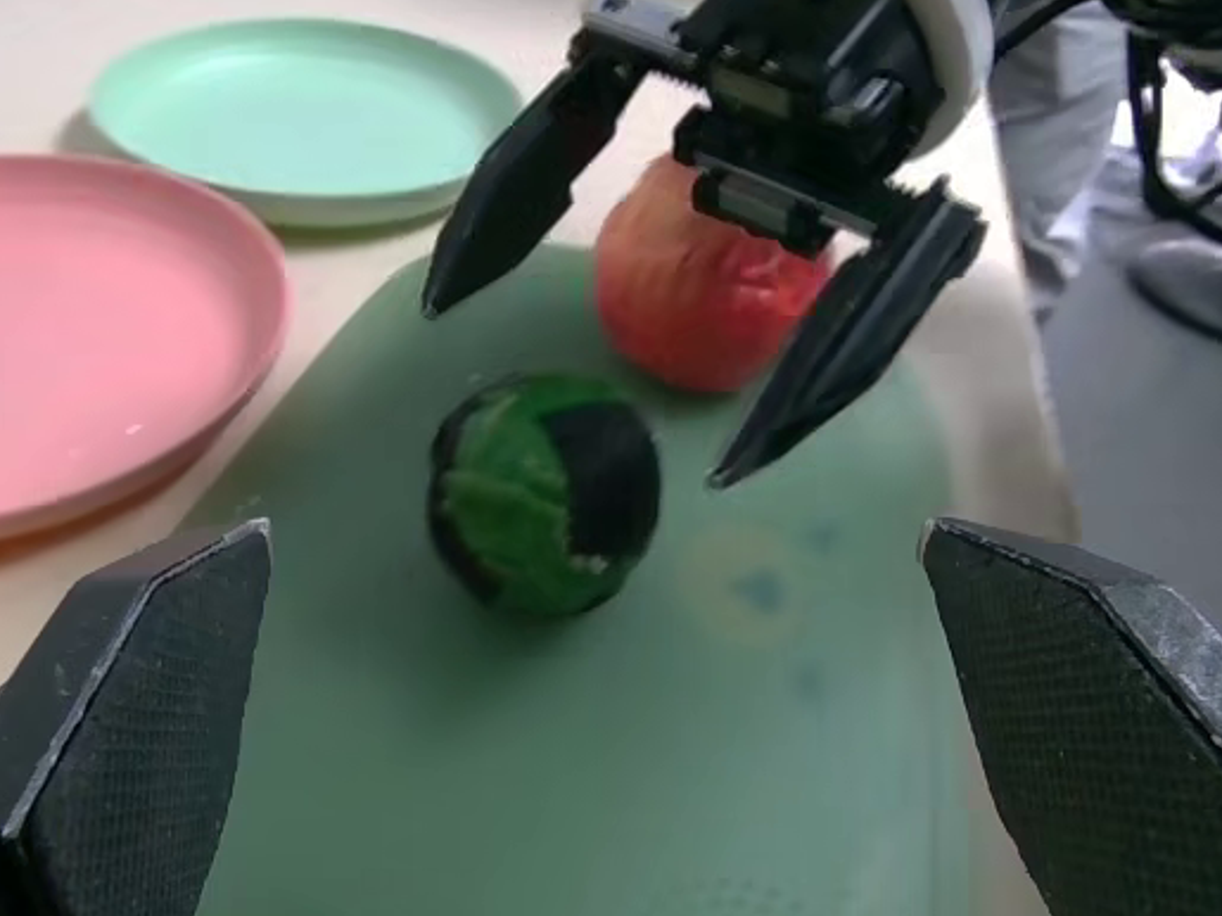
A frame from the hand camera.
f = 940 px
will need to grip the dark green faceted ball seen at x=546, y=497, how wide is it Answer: 6 centimeters
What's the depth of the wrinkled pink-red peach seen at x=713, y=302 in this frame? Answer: 28 centimeters
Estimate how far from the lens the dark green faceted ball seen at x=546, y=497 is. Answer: 21 centimeters
